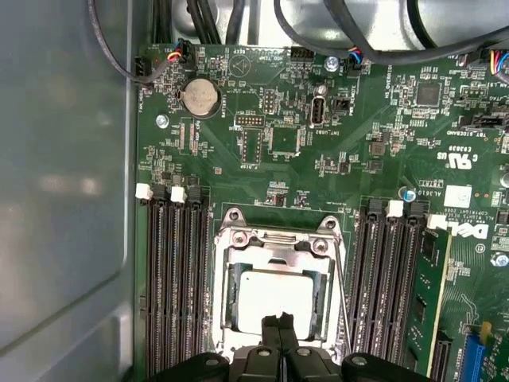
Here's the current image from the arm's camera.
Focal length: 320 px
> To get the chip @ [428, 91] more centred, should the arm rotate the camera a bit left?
No.
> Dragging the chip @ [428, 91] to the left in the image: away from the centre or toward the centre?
Toward the centre.
